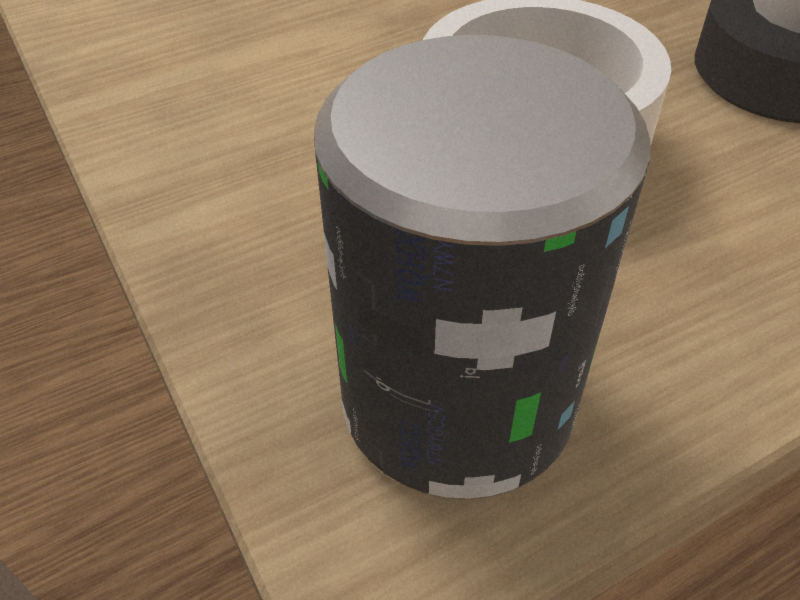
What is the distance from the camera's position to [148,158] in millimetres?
338

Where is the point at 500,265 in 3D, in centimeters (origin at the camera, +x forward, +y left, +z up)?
(15.2, -2.0, 0.7)

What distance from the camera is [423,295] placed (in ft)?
0.53

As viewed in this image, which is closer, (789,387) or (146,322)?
(789,387)

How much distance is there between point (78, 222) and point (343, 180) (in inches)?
67.23

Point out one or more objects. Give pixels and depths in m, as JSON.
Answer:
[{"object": "can", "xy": [472, 252], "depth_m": 0.150}]

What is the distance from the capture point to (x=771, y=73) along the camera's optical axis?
1.107ft

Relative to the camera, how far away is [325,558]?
0.22 meters

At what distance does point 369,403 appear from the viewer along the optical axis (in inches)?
8.15

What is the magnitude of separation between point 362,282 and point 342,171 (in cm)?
2.6

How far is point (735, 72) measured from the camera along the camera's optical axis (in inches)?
13.75

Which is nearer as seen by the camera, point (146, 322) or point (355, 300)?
point (355, 300)

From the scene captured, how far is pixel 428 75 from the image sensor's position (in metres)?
0.18

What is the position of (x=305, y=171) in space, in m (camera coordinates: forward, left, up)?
(0.331, 0.040, 0.055)

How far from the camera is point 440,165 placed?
0.515 ft

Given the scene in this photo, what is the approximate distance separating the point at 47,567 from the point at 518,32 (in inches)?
45.56

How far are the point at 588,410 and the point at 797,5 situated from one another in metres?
0.21

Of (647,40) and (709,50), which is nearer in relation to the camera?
(647,40)
